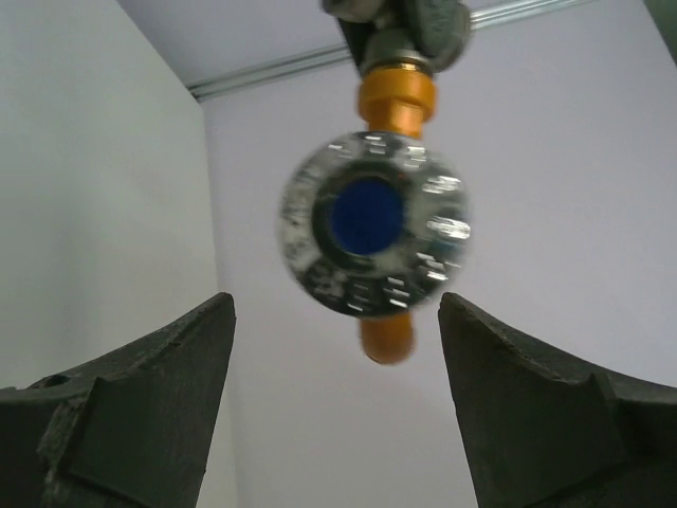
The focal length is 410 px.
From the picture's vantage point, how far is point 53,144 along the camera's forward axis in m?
0.438

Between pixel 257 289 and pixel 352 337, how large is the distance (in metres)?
0.201

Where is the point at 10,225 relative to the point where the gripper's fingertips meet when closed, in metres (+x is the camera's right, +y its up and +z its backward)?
(-0.295, 0.042, -0.217)

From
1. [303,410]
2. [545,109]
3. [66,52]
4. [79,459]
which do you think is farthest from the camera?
[545,109]

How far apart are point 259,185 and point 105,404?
2.625 feet

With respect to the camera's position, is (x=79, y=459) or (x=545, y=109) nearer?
(x=79, y=459)

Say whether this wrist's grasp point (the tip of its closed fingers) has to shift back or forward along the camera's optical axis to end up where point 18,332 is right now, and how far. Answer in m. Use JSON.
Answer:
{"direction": "forward", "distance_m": 0.204}

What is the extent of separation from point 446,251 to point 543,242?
71.7cm

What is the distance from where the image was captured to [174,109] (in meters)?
0.747

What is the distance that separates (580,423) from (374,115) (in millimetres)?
103

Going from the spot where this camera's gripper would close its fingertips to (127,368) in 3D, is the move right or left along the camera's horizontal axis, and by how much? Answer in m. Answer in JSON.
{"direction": "left", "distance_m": 0.041}

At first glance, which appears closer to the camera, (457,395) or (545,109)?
(457,395)

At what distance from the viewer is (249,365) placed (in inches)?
29.16

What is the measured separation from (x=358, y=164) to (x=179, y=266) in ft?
2.069

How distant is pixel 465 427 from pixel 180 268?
0.609m

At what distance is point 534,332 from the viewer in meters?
0.669

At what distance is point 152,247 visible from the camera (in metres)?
0.589

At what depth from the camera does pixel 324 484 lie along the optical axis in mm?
672

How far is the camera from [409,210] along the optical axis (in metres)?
0.073

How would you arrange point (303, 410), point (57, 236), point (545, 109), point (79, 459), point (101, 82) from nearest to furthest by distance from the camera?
1. point (79, 459)
2. point (57, 236)
3. point (101, 82)
4. point (303, 410)
5. point (545, 109)

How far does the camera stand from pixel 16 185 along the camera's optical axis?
1.254ft

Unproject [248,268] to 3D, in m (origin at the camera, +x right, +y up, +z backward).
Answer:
(-0.180, -0.027, -0.792)

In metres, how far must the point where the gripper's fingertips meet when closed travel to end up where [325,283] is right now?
0.072

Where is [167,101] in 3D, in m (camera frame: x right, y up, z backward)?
(-0.310, 0.272, -0.730)

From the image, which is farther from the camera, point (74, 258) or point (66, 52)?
point (66, 52)

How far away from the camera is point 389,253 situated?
73mm

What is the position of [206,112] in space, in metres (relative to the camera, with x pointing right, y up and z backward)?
(-0.298, 0.311, -0.908)
